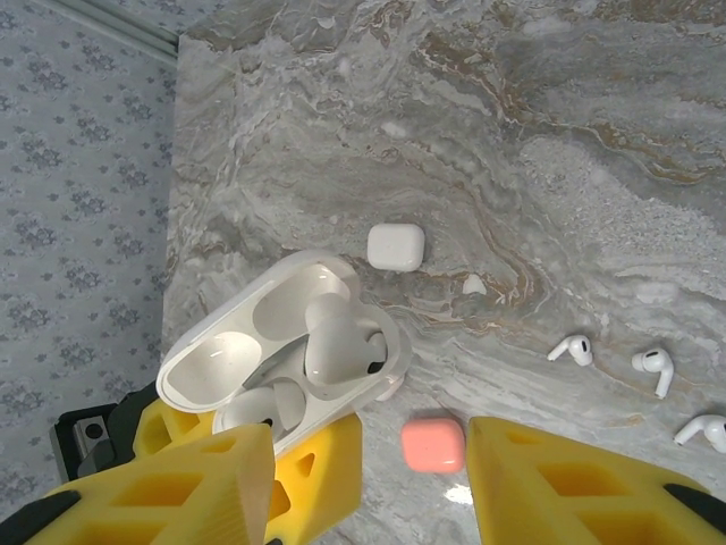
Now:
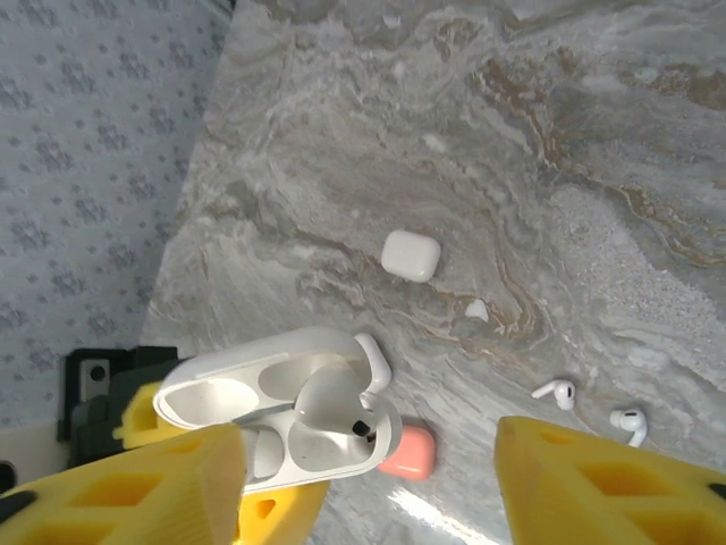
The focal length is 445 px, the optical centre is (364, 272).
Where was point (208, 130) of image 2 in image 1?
[178, 173]
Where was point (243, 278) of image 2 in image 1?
hidden
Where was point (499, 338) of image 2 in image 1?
[502, 308]
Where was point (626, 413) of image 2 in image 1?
[647, 354]
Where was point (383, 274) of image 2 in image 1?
[374, 272]
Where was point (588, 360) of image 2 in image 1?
[596, 309]
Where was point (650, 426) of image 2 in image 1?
[676, 361]
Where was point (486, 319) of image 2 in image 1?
[484, 292]
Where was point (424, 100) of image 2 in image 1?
[375, 90]
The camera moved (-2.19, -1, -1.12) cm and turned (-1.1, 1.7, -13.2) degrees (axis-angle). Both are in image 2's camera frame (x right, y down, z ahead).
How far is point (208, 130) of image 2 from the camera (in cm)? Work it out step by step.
Same point in image 1: (178, 173)
Lens distortion: small
Corrected for the turn = (178, 173) rotated by (1.1, -1.7, 13.2) degrees = (191, 121)
Parallax in x = 191 - 208 = -17 px
Pixels from centre = 191 - 364 = -173 px
Depth = (focal length * move right - pixels from centre * move ahead) / parallax = (445 * (-2.19) - (-173) * (-1.12)) / (-17) = (-974.55 - 193.76) / (-17) = -1168.31 / (-17) = 68.7 cm
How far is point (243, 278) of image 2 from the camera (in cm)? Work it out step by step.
Same point in image 1: hidden, so can't triangulate
Depth ~ 58.4 cm
